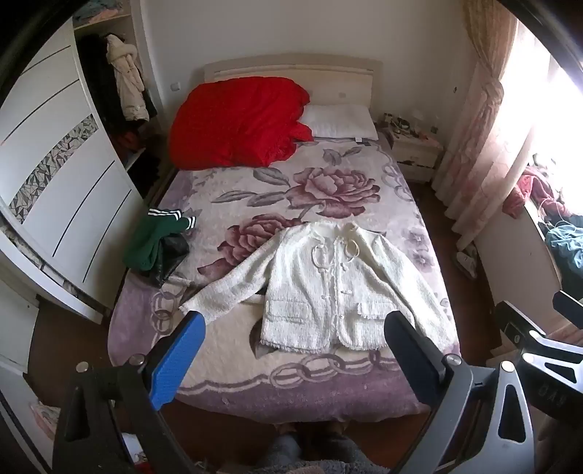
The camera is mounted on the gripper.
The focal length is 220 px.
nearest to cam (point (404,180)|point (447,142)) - point (404,180)
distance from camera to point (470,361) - 4.2 ft
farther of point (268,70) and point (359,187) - point (268,70)
